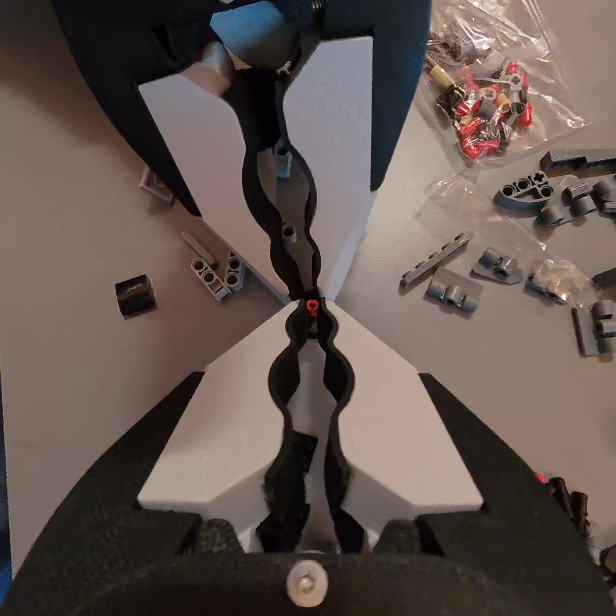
[INFO] point (333,519) distance from lens: 15.2 cm
[INFO] distance between point (548,36) and point (95,349): 28.8 cm
[INFO] farther from camera (point (548,36) vs point (35,504)): Point (548,36)
[INFO] range to point (95,349): 17.7 cm
